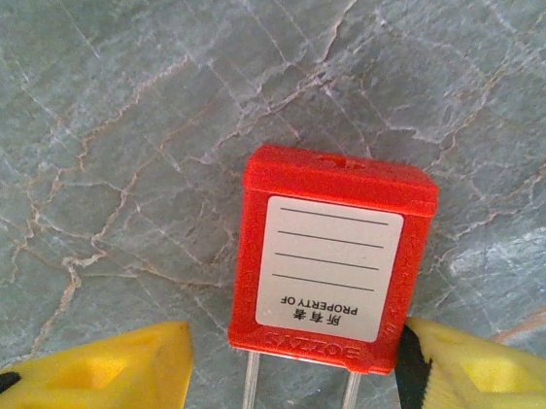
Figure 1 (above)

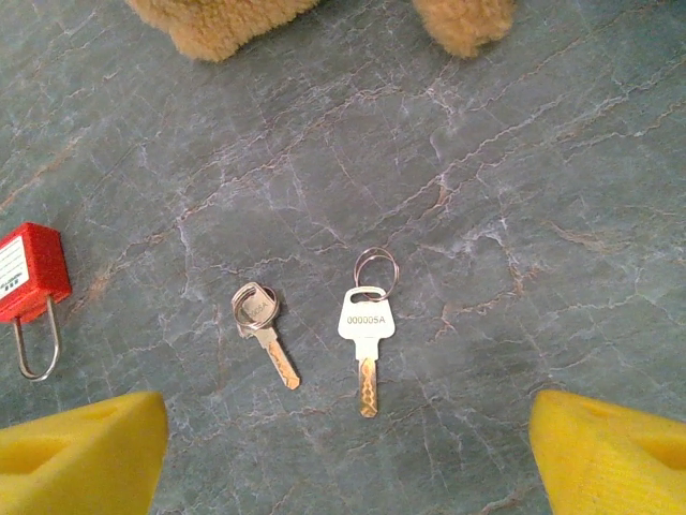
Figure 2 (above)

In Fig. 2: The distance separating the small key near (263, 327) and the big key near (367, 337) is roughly five centimetres.
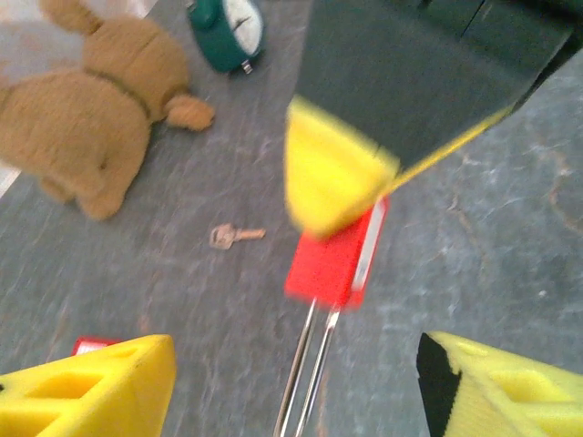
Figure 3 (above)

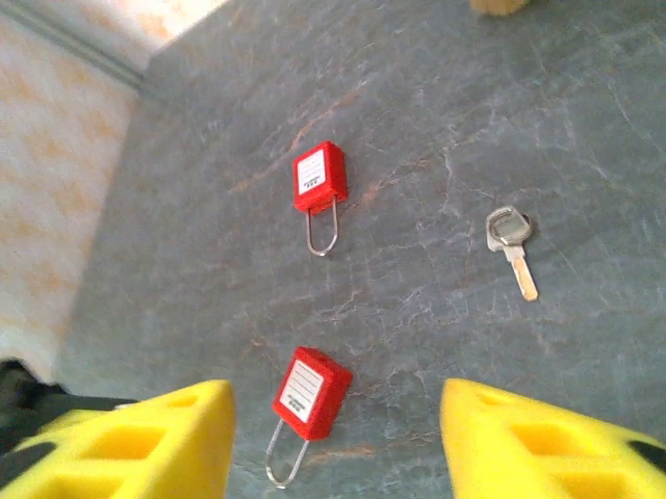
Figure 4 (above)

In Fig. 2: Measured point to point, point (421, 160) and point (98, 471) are sixteen centimetres apart.
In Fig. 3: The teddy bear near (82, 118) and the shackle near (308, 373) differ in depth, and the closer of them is the shackle.
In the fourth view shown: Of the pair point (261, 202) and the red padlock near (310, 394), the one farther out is point (261, 202).
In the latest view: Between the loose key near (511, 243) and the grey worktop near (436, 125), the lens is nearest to the loose key.
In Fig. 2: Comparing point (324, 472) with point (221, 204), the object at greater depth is point (221, 204).
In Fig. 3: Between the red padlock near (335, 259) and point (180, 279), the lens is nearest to the red padlock near (335, 259).
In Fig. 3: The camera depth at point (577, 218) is twenty-four centimetres.
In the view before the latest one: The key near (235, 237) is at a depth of thirty-three centimetres.
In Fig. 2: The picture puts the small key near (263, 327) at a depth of nineteen centimetres.
